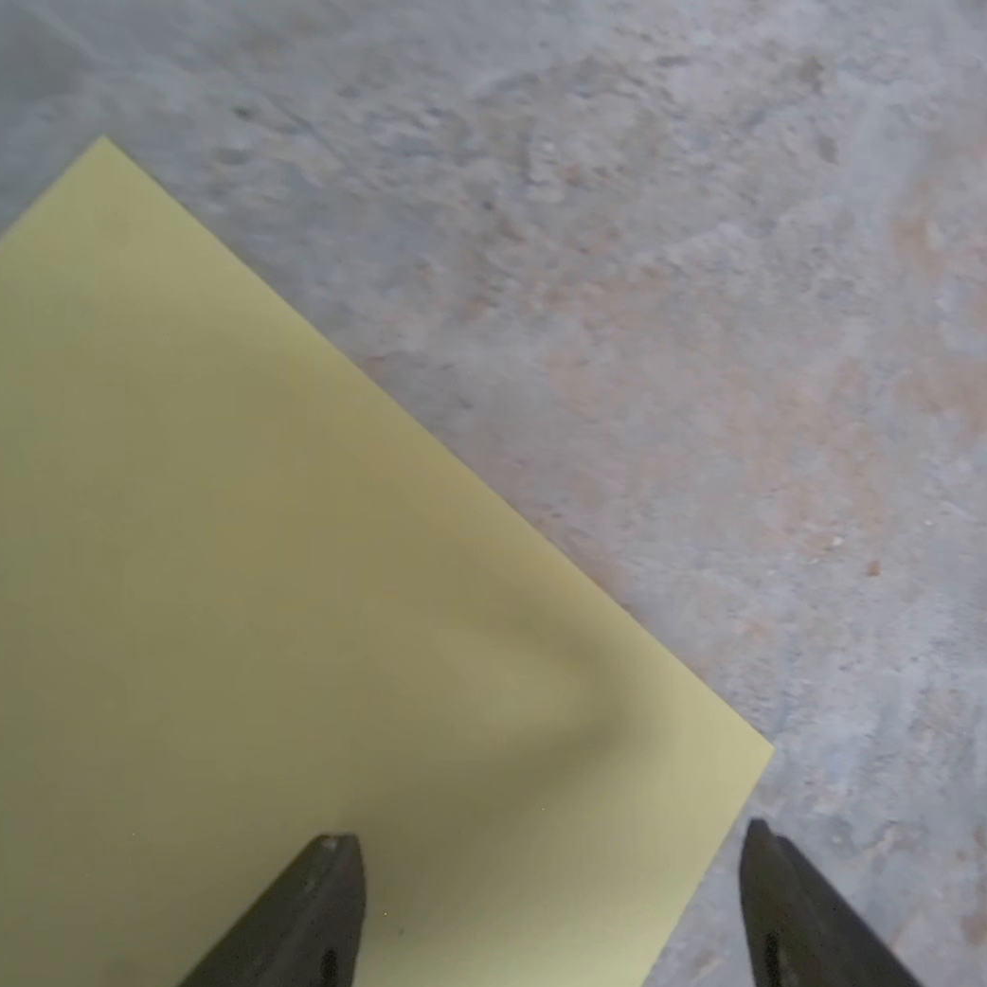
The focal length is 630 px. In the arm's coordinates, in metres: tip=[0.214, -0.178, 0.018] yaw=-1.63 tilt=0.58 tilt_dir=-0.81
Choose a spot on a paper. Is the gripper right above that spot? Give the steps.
Paper: pixel (114, 591)
Where the gripper would land: (535, 824)
Gap right in the image ≈ -0.056 m
Gap up in the image ≈ 0.041 m
Image right, in the arm's axes = (cos(yaw), sin(yaw)) = (cos(-1.63), sin(-1.63)) = (-0.059, -0.998)
Image up, in the arm's axes = (-sin(yaw), cos(yaw)) = (0.998, -0.059)
Move = gap right × image right + gap up × image up = -0.056 × (-0.059, -0.998) + 0.041 × (0.998, -0.059) = (0.044, 0.053) m
New position = tip + move = (0.214, -0.178) + (0.044, 0.053) = (0.258, -0.125) m
Distance to move = √(0.044² + 0.053²) = 0.069 m
Lined up (within 0.02 m)? 0.069 ≥ 0.02, so no
